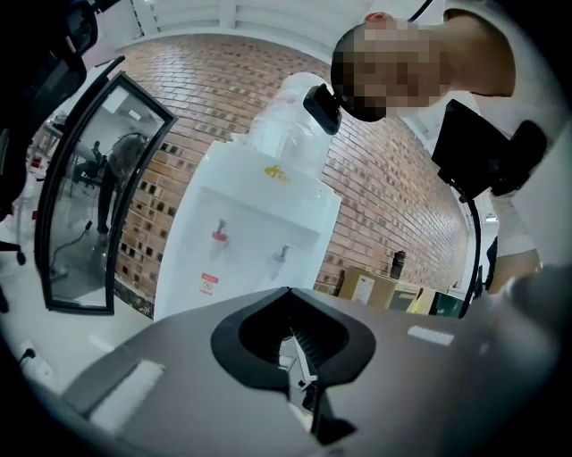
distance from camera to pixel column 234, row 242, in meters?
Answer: Approximately 0.219 m
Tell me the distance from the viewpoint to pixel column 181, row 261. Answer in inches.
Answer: Approximately 7.9 in
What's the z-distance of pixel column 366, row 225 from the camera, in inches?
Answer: Approximately 31.0 in
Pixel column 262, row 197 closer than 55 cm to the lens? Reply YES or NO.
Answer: YES
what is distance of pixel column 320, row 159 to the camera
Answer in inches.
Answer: Approximately 14.8 in
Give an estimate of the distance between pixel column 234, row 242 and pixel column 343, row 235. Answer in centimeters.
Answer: Approximately 66.8 cm
